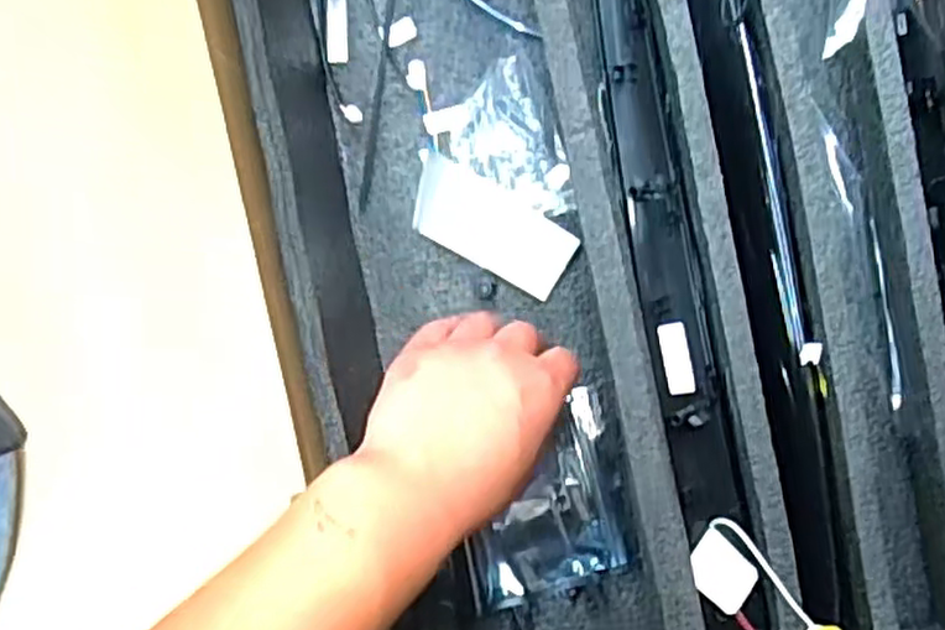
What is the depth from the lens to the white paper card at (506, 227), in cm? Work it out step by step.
Edge pixels: (417, 182), (567, 266)
Real size across the line of sight ≈ 10.8 cm
Size in pixels = √((567 − 417)² + (266 − 182)²) = 172 px
Focal length ≈ 850 px
Distance from the camera = focal length × real size / size in pixels = 850 × 10.8 / 172 = 53.4 cm
